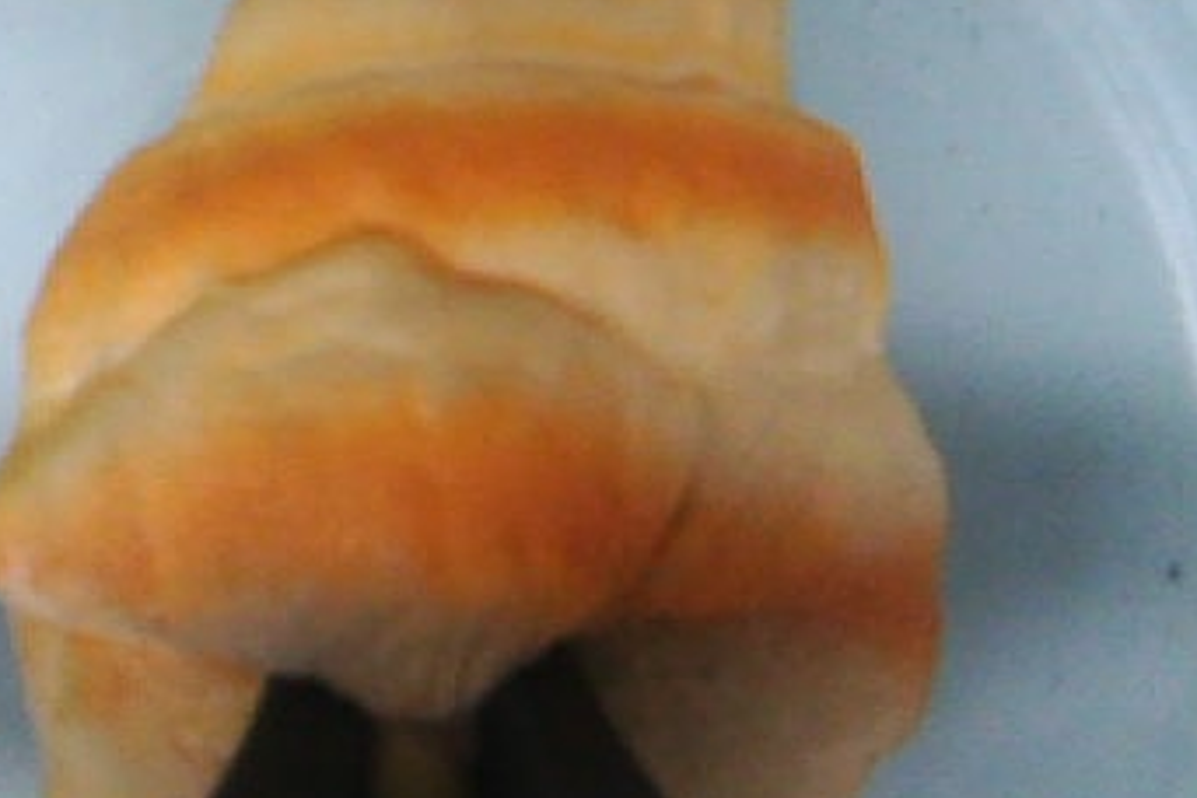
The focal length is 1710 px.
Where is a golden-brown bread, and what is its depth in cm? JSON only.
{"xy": [463, 351], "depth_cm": 11.2}
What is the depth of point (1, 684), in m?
0.164
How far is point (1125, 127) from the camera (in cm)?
18.6
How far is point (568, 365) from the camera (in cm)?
11.3
